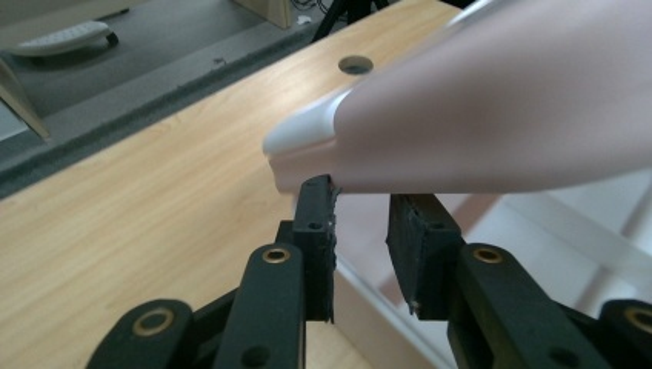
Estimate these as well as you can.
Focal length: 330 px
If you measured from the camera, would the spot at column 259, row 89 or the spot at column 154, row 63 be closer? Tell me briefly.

The spot at column 259, row 89 is in front.

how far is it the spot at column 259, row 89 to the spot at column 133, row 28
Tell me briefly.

Around 6 feet, point to point.

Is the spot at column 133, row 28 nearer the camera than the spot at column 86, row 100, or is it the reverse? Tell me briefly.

The spot at column 86, row 100 is in front.

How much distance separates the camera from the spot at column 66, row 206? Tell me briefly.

It's roughly 1 foot from the lens.

